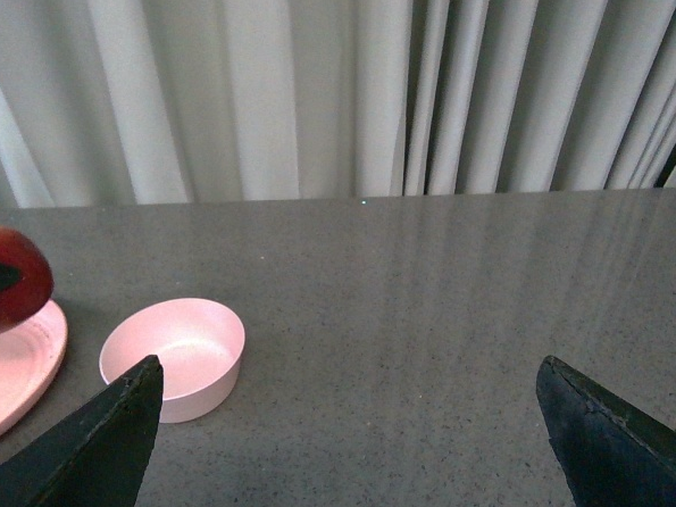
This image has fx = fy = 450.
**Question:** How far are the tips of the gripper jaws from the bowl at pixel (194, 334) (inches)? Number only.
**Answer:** 14.7

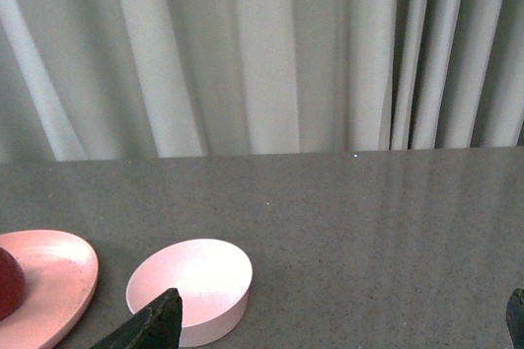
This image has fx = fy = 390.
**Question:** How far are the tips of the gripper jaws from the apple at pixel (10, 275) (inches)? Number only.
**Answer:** 17.2

